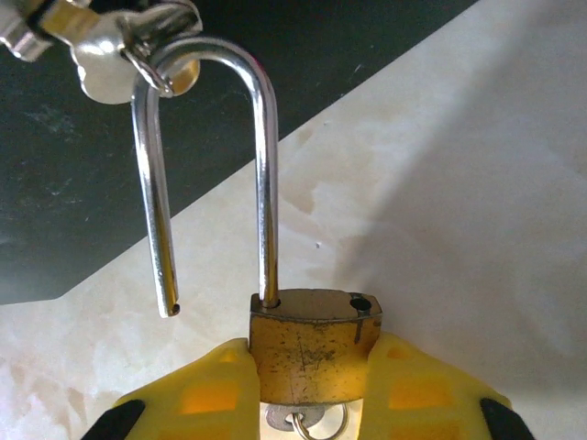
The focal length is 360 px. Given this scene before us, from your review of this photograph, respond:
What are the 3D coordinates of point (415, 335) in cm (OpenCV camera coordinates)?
(3.1, 2.9, 9.1)

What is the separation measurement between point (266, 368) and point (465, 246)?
55mm

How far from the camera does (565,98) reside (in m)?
0.082

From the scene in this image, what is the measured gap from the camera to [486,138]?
8.8 cm

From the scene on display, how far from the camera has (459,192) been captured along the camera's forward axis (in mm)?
89

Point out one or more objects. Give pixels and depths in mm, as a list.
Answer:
- dark board [55, 184]: 90 mm
- padlock [316, 342]: 81 mm
- key [295, 420]: 86 mm

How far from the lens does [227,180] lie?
0.117 m

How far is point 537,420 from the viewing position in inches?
3.12

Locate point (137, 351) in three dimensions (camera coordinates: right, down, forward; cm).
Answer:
(-5.6, 4.7, 12.6)

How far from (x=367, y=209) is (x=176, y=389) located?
0.206ft

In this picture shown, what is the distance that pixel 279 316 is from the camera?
81 mm

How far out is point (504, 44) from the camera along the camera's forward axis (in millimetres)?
88

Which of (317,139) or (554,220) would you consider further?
(317,139)

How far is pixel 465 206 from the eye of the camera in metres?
0.088

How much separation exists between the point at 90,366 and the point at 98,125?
9.9 cm

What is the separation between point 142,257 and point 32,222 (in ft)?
0.122

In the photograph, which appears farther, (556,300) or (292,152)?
(292,152)
